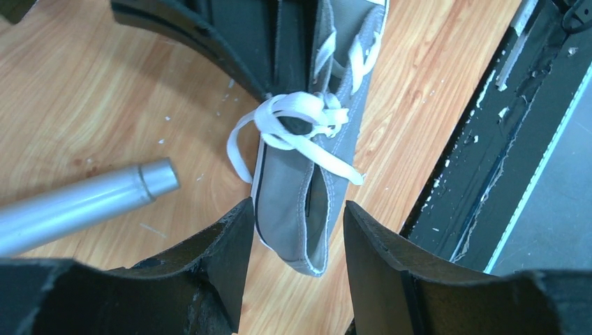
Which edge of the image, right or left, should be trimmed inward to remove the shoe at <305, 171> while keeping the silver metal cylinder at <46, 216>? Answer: Right.
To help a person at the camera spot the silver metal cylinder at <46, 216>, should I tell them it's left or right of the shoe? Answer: Left.
